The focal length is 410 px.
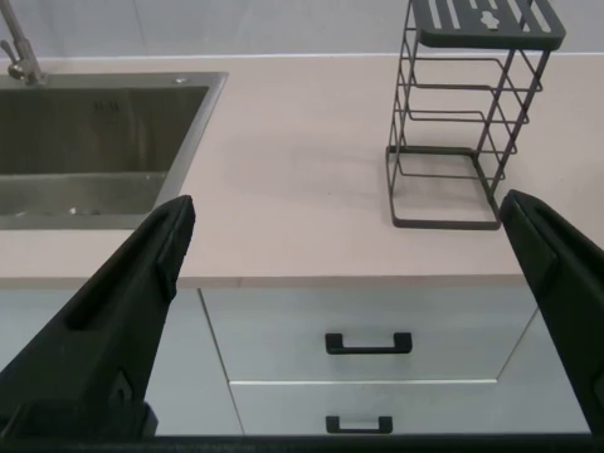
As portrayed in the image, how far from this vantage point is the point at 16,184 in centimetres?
81.8

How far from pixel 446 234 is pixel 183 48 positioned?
67.9cm

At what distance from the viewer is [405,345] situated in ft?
1.55

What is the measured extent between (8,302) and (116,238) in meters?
0.14

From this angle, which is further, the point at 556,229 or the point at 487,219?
the point at 487,219

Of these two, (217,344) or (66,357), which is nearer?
(66,357)

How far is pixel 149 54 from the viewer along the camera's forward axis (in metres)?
0.85

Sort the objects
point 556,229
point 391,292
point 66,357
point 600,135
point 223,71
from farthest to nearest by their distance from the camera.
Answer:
1. point 223,71
2. point 600,135
3. point 391,292
4. point 556,229
5. point 66,357

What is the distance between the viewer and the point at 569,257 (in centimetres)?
9.7

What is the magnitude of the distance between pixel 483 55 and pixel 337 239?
0.62m

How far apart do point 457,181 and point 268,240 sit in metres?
0.24

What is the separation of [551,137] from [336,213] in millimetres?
352

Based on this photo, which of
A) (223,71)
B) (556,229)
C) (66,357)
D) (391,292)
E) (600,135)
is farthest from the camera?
(223,71)

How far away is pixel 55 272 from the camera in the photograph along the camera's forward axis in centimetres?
40.9

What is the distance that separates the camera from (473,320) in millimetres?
455

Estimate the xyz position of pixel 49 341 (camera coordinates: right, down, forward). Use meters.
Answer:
(-0.047, 0.021, 0.078)

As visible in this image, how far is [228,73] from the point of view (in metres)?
0.77

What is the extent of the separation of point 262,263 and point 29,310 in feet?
0.88

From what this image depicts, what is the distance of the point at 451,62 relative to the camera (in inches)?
31.48

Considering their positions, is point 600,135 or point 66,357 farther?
point 600,135

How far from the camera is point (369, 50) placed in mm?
841

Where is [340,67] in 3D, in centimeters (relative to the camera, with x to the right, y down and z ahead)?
(7.4, -30.3, 79.0)

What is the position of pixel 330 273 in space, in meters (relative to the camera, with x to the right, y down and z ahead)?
(0.027, 0.045, 0.391)
